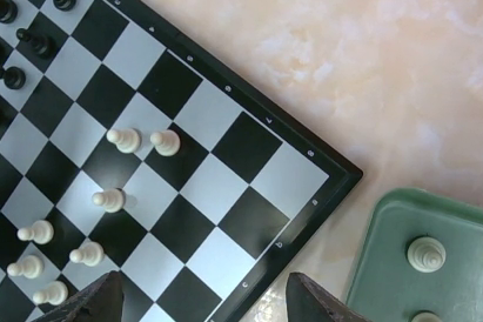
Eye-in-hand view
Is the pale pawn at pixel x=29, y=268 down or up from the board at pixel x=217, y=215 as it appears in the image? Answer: down
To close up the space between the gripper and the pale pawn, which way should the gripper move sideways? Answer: left
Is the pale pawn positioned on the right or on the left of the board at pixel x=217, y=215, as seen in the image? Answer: left
